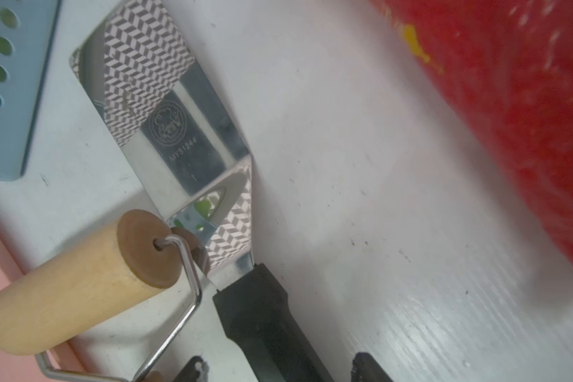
Along the gripper's own axes, the spatula at (260, 317) is offset from the fingertips by 0.2 in left, 0.4 in up and 0.5 in forward.
